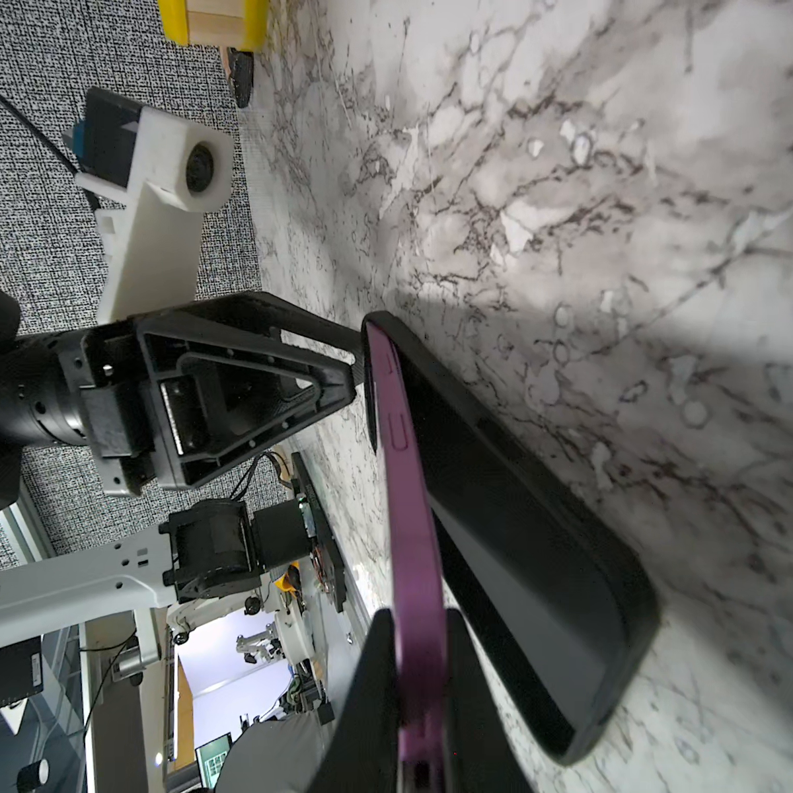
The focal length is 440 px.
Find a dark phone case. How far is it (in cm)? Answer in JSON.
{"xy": [554, 593], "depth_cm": 10.7}
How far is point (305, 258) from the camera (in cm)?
33.5
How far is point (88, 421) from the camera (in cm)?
16.8
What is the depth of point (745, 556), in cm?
7.3
